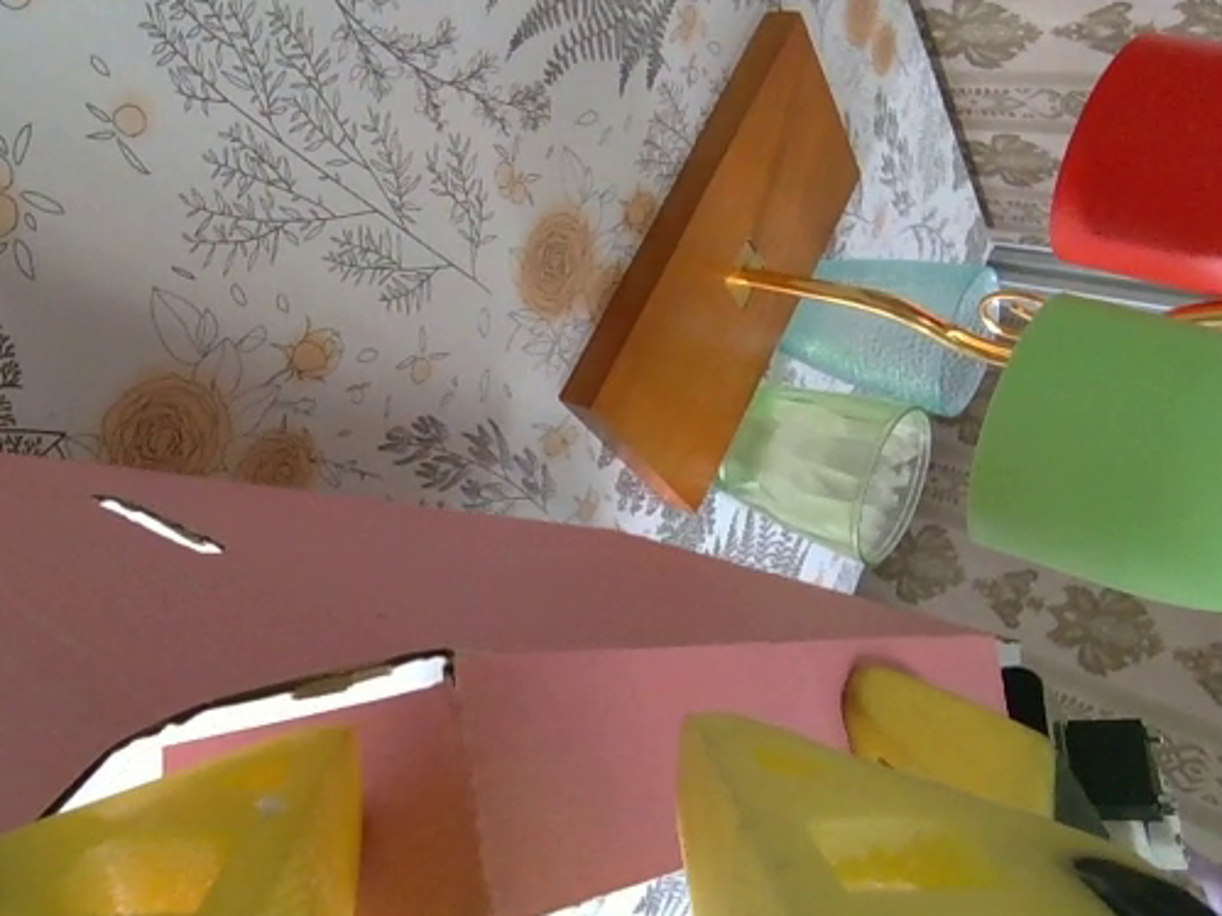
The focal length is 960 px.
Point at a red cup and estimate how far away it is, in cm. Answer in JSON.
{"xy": [1181, 133], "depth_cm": 30.0}
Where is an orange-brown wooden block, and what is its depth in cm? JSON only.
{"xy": [716, 258], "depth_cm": 43.4}
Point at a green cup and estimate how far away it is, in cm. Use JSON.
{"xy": [1120, 454], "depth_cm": 25.0}
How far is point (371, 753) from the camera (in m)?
0.092
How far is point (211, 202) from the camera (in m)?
0.267
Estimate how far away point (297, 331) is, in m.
0.299
